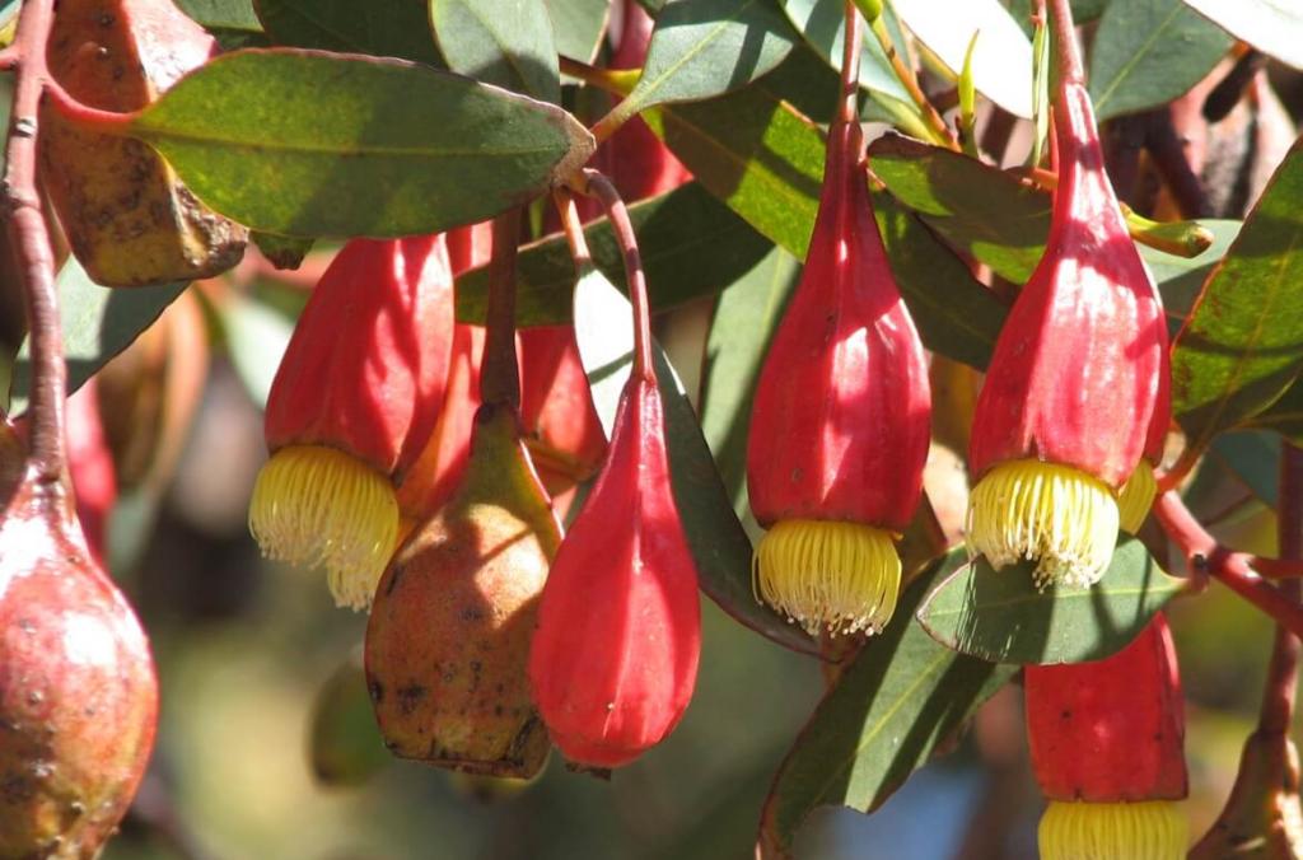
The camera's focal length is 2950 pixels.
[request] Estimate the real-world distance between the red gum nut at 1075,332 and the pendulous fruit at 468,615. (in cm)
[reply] Straight line: 7.5 cm.
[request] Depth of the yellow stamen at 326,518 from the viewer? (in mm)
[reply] The camera is 349 mm from the yellow stamen at 326,518.
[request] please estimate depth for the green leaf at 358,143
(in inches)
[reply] The camera is 12.6 in from the green leaf at 358,143.
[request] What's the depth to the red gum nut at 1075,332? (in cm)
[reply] 31.7 cm or so.
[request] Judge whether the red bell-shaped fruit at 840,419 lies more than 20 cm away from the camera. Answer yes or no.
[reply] Yes.
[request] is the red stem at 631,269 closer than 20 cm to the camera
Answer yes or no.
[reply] No.
